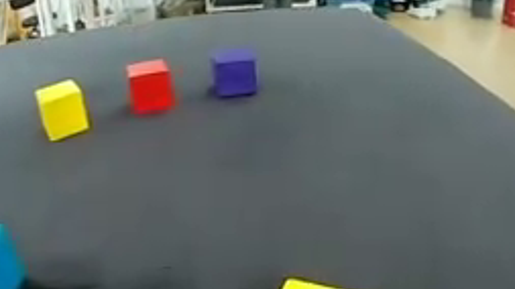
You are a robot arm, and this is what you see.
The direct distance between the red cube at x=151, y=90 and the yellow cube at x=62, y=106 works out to seven centimetres.
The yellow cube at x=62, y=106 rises three centimetres from the table.
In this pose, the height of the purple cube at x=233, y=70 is three centimetres.
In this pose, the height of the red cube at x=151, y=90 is three centimetres.
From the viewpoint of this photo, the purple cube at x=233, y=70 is thirty-two centimetres away.
